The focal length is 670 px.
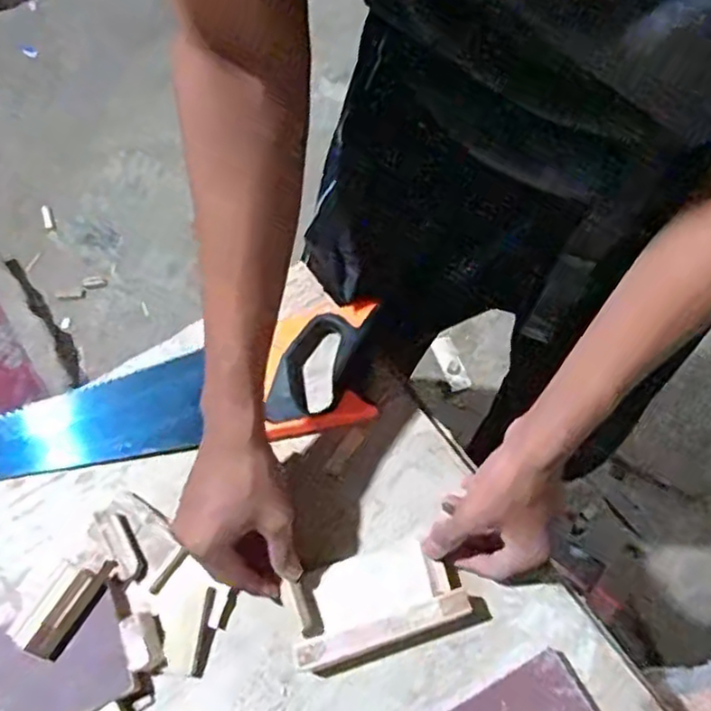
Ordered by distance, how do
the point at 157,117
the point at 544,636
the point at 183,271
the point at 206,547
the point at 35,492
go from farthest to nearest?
the point at 157,117 → the point at 183,271 → the point at 35,492 → the point at 544,636 → the point at 206,547

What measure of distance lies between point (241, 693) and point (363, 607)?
0.115 m

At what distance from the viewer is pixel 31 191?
1.605 meters

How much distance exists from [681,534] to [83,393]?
1.155 meters

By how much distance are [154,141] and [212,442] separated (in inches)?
55.50

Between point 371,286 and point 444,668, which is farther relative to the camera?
point 371,286

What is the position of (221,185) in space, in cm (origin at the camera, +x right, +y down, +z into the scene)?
(-8.5, -10.8, 42.3)

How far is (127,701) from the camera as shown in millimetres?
497

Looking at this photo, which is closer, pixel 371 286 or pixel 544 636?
pixel 544 636

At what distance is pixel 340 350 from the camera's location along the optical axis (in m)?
0.624

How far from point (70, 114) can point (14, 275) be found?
1.726 feet

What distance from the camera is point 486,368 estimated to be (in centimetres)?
138.7

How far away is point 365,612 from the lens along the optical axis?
516 mm

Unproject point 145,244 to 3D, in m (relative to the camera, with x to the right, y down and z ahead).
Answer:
(-0.496, -0.262, 1.574)

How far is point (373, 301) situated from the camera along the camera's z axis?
2.068ft

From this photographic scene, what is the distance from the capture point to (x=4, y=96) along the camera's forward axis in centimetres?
173.6

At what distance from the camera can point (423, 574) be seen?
530mm

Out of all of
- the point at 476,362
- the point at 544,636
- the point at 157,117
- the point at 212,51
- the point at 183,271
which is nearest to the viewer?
the point at 212,51

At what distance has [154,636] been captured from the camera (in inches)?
20.86

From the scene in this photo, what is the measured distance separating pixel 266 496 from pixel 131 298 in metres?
1.139

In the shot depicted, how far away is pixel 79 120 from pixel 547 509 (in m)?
1.678

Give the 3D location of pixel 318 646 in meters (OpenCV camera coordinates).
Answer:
(-0.028, 0.218, 0.495)
